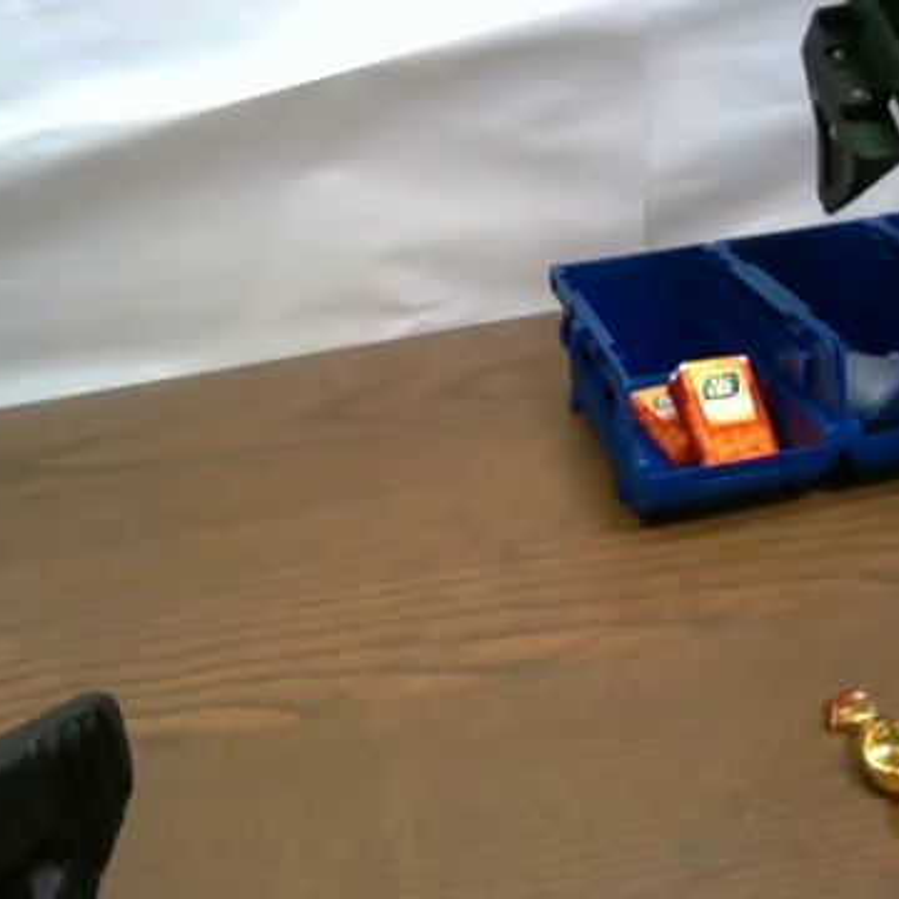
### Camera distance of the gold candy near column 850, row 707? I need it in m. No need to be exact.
0.29 m

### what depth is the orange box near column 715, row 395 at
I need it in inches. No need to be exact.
16 in

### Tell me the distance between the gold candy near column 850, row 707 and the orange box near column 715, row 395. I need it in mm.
162 mm

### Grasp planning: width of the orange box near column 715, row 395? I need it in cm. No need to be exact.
4 cm

